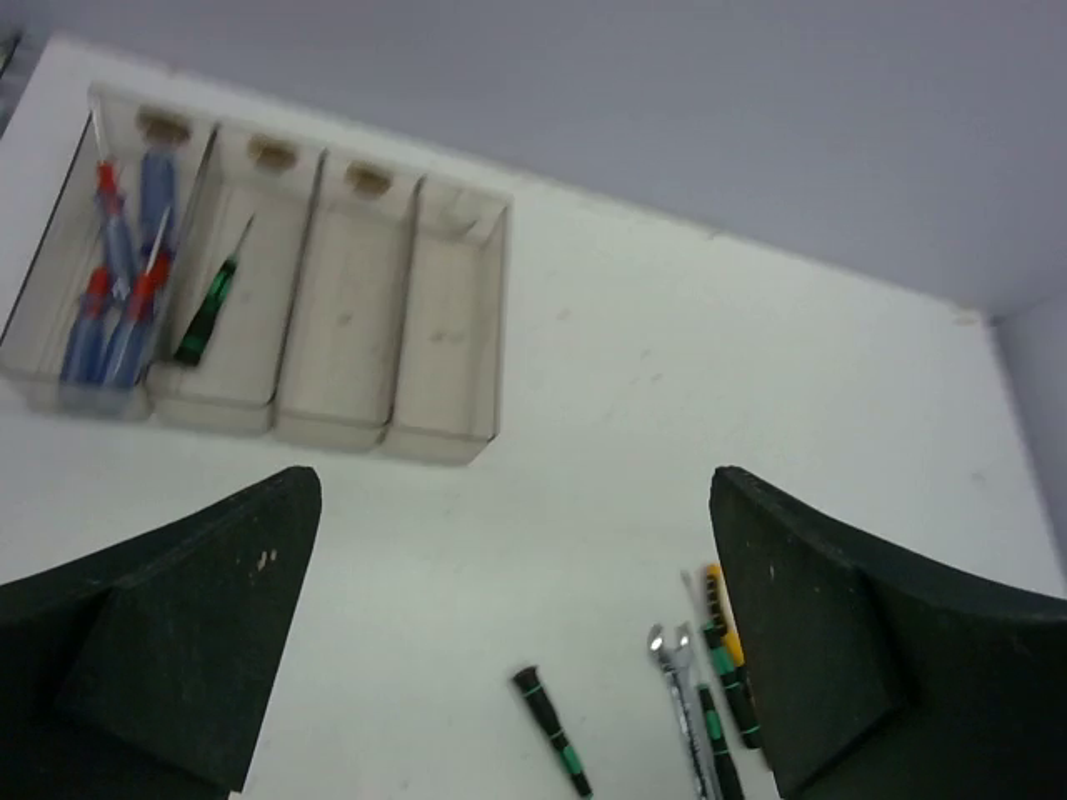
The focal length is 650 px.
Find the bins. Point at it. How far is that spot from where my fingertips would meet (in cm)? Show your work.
Where the fingertips would meet: pixel (512, 480), depth ≈ 14.9 cm
Bins: pixel (450, 197), depth ≈ 55.3 cm
Ahead = object depth - fingertip depth = 55.3 - 14.9 = 40.4 cm
Right of the fingertips ≈ -6.8 cm
Down from the fingertips ≈ -19.6 cm
Distance = √(ahead² + right² + down²) = √(40.4² + (-6.8)² + (-19.6)²) = 45.4 cm
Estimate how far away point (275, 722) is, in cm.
41.0
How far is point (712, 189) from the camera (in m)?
0.679
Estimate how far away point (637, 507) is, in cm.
56.6
